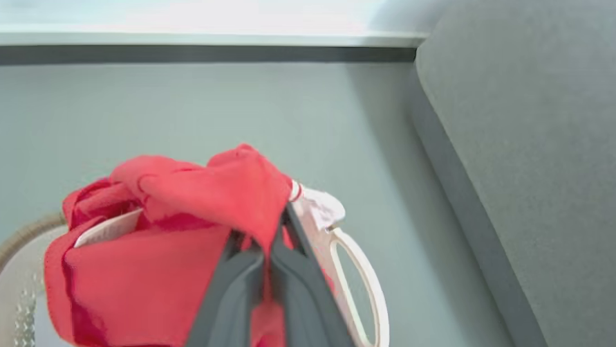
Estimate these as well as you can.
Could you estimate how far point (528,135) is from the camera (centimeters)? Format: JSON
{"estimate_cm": 41.1}
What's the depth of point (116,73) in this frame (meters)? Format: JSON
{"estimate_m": 0.482}
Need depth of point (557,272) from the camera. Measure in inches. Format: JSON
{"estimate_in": 15.6}
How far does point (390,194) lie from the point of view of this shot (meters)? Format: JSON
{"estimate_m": 0.566}
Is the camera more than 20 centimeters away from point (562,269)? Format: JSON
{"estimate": true}
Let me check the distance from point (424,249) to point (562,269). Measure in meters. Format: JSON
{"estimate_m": 0.176}
